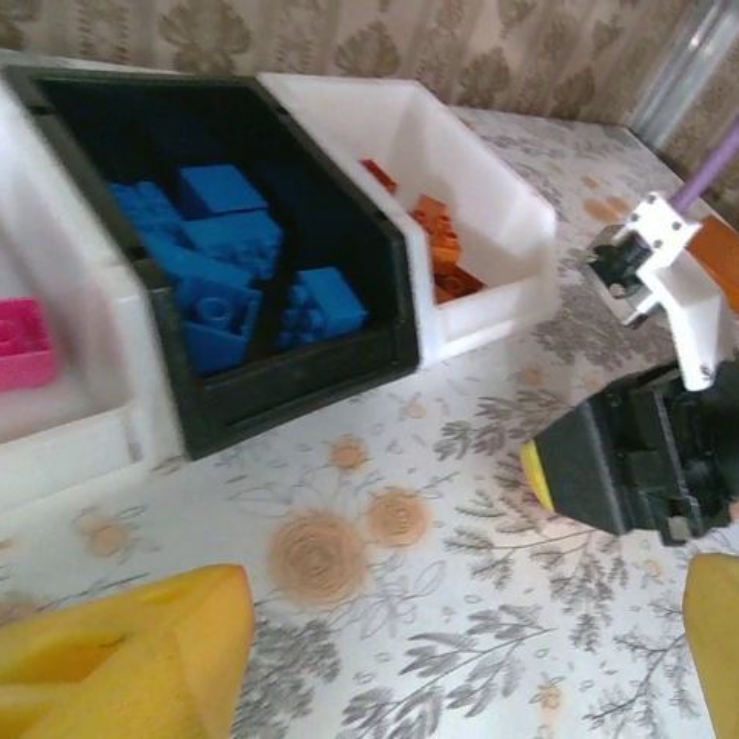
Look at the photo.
1. Work out how the tool tip must move in its own frame to touch the white container at pixel (391, 122).
0.047 meters to the left; 0.046 meters up; 0.366 meters forward.
2. Work out how the tool tip must move in its own frame to touch the blue brick at pixel (213, 191).
0.132 meters to the left; 0.019 meters up; 0.258 meters forward.
